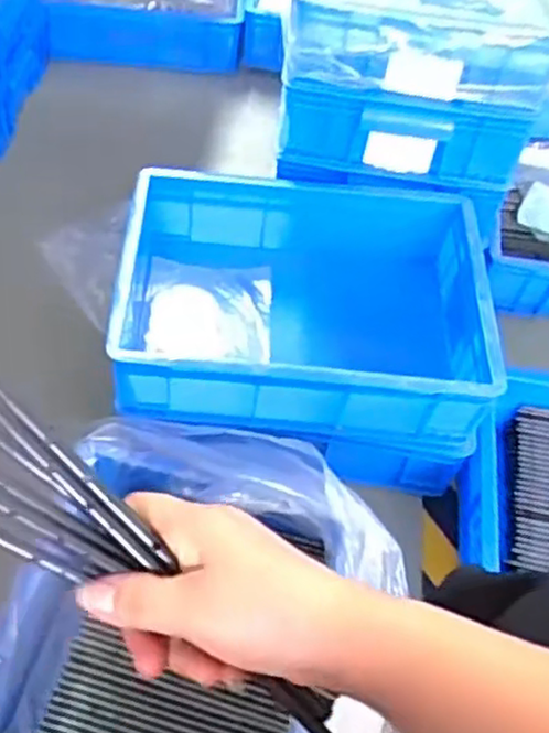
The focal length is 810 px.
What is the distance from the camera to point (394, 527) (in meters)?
0.99

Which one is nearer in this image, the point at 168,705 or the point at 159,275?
the point at 168,705

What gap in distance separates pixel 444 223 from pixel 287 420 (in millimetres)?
363

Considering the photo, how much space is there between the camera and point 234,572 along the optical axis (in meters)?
0.35

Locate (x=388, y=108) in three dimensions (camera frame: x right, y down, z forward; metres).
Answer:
(0.137, -0.313, 1.010)

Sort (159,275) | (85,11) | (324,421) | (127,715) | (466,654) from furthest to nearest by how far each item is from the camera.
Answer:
(85,11), (159,275), (324,421), (127,715), (466,654)

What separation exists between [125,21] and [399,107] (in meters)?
0.72

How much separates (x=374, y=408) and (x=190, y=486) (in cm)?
21.2

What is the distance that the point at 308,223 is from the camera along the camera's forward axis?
41.70 inches

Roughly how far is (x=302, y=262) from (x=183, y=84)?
648 mm

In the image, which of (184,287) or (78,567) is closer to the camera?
(78,567)

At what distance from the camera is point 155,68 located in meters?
1.54

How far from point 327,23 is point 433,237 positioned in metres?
0.30

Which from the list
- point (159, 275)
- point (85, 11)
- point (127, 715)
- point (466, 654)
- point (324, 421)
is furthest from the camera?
point (85, 11)

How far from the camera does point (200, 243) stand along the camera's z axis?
1.06 metres

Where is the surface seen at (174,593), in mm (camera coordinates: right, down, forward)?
(-43, 97, 344)

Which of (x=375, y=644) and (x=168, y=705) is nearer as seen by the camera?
(x=375, y=644)

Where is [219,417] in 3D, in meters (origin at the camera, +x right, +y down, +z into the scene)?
(-0.060, 0.056, 0.888)

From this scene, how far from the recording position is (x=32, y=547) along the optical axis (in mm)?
361

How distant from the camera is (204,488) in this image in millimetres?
829

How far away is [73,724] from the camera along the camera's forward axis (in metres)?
0.74

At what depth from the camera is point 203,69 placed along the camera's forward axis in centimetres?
154.5

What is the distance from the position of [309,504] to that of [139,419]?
21.2 centimetres
